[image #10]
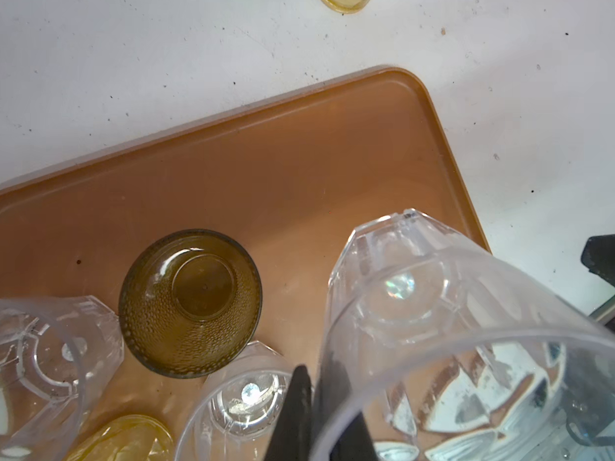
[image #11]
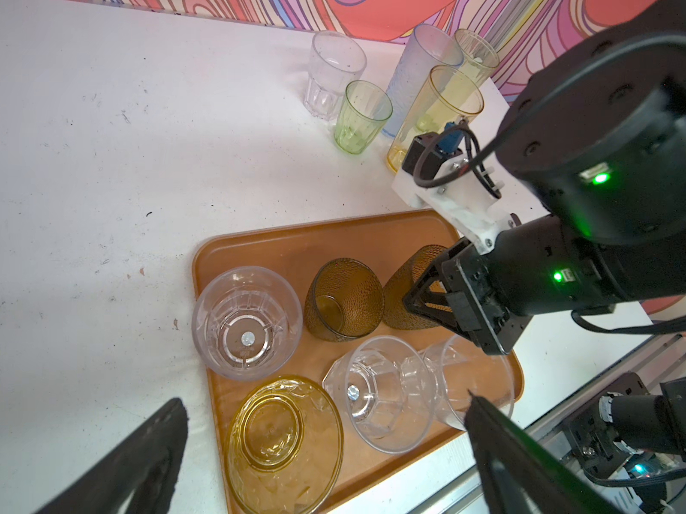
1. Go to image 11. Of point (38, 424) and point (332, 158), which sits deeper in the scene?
point (332, 158)
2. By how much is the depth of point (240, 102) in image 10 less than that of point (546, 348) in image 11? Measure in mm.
176
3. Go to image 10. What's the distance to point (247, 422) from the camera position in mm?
264
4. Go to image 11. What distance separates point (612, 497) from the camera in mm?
400
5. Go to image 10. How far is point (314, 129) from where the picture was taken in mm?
290
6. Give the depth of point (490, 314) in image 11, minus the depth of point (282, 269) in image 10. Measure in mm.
-84
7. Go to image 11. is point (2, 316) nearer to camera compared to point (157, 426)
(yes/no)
no
